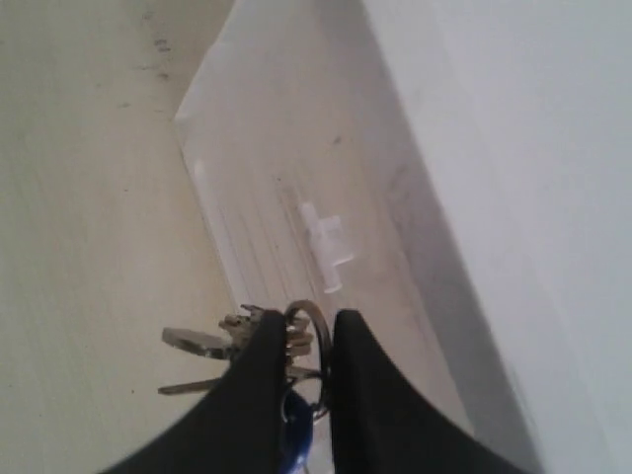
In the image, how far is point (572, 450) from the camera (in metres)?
0.10

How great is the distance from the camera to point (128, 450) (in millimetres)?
271

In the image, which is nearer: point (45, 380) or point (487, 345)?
point (487, 345)

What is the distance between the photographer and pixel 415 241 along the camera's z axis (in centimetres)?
11.0

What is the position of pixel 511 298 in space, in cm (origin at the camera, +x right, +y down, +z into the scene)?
(4.1, 1.7, 10.3)

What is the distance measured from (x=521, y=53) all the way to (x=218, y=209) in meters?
0.23

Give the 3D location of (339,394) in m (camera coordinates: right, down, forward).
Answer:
(0.005, 0.036, 0.098)

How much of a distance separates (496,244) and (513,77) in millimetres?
44

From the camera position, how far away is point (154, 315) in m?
0.29

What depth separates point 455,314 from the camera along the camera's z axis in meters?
0.10

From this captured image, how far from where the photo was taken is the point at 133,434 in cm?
27.3

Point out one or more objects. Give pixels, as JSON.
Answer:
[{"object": "round blue fob", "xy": [296, 432]}]

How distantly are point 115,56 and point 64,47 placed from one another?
0.096 ft

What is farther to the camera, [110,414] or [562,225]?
[110,414]

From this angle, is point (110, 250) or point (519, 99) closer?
point (519, 99)

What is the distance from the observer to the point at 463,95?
11.2cm

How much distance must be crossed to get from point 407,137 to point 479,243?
0.089 ft

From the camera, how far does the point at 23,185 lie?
0.922ft
